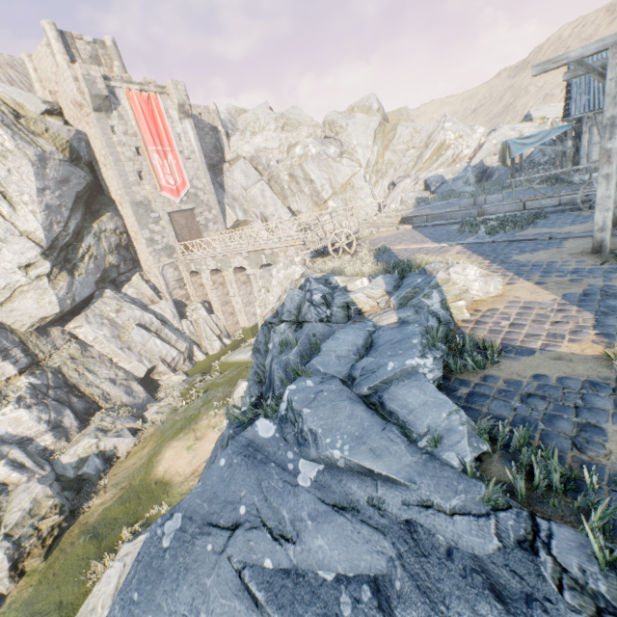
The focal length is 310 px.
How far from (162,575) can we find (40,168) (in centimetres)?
2725

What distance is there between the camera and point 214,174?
115 feet

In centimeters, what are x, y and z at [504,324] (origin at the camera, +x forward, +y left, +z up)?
(506, -322, -26)

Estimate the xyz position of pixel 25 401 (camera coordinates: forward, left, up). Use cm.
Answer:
(1709, 1568, -515)

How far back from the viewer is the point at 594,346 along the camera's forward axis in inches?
159

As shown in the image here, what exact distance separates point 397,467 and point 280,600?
53.3 inches

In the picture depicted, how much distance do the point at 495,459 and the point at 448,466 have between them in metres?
0.38

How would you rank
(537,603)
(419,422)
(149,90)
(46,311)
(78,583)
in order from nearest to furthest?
1. (537,603)
2. (419,422)
3. (78,583)
4. (46,311)
5. (149,90)

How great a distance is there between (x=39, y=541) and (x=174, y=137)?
29570 mm

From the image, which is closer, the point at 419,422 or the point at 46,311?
the point at 419,422

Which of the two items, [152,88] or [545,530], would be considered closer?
[545,530]

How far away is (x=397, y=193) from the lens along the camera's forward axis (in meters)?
32.9

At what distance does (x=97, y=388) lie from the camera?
20469 millimetres

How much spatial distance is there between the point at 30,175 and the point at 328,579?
27.5 m

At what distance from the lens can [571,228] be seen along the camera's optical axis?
30.4 ft

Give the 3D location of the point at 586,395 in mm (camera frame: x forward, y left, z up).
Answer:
(3332, -3004, -942)

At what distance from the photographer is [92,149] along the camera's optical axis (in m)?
24.8

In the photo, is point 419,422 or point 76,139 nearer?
point 419,422

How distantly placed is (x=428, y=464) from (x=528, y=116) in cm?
5023

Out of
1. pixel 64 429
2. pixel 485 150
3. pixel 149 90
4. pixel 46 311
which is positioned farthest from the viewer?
pixel 485 150

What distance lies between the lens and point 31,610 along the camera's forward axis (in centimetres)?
1073

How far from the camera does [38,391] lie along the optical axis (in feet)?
58.6

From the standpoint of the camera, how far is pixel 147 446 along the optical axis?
1692cm
